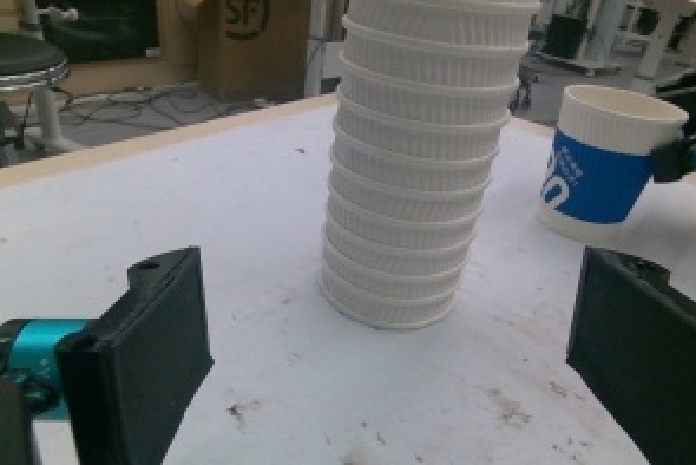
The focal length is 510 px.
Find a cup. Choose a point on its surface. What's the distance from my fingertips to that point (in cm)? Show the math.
Where the fingertips would meet: at (388, 307), depth: about 11.4 cm
Cup: at (616, 123), depth: about 31.4 cm
Ahead = object depth - fingertip depth = 31.4 - 11.4 = 20.0 cm
Right of the fingertips: about 15.8 cm
Down from the fingertips: about -10.0 cm
Total distance = sqrt(ahead^2 + right^2 + down^2) = sqrt(20.0^2 + 15.8^2 + (-10.0)^2) = 27.4 cm
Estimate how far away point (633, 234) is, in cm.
38.3
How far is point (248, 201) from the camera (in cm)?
35.7
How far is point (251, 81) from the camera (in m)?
2.574
